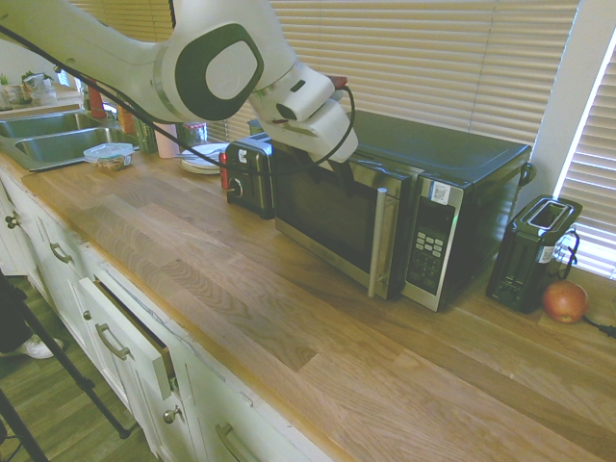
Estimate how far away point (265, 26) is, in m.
0.43
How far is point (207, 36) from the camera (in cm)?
38.7
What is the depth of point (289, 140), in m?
0.58
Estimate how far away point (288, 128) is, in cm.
55.1
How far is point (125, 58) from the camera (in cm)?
44.5
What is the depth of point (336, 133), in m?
0.48
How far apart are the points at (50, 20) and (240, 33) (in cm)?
18.5
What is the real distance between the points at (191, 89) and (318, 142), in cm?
18.4
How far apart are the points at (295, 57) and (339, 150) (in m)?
0.13
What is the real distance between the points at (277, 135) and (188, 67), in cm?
23.5
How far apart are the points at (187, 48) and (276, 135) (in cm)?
24.0
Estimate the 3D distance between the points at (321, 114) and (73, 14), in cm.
28.3
